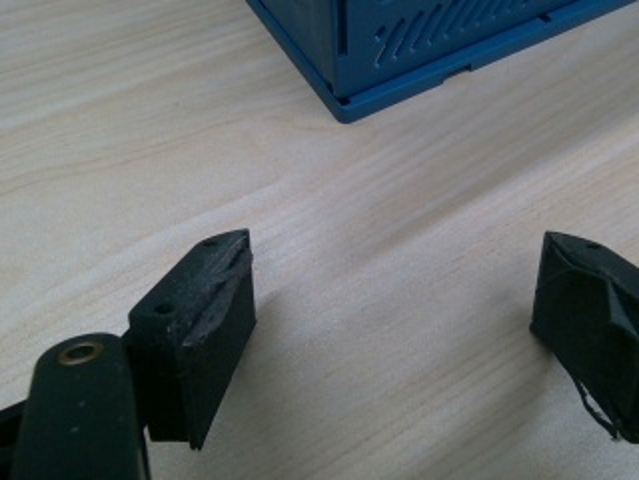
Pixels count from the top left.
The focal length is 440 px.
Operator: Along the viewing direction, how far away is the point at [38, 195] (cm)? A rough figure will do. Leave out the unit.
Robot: 13
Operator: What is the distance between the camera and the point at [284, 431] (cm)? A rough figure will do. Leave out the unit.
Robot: 9
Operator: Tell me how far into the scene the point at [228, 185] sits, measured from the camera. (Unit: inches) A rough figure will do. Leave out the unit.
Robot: 5
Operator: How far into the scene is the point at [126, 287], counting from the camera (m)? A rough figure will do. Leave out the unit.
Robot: 0.11
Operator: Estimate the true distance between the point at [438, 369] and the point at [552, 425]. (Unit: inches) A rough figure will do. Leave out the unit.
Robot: 1
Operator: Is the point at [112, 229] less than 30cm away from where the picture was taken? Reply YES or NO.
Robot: YES.
